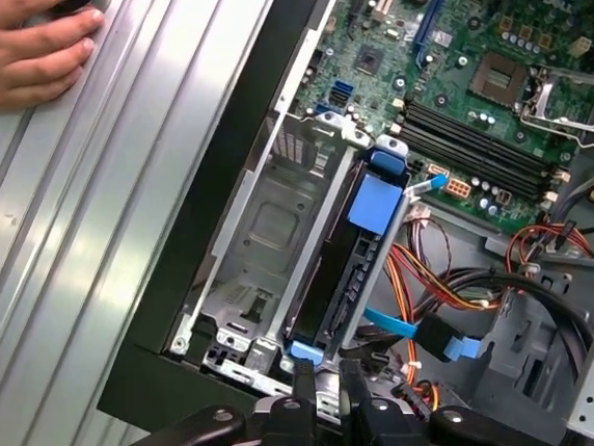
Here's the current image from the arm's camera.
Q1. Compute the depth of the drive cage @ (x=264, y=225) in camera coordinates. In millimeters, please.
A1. approx. 369 millimeters

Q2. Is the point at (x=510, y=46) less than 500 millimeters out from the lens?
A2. yes

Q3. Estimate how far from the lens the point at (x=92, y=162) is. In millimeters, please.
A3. approx. 373 millimeters

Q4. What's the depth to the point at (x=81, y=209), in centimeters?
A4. approx. 37.2 centimeters

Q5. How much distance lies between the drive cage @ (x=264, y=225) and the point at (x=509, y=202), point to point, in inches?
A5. approx. 8.5 inches

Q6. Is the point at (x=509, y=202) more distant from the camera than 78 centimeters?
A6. no

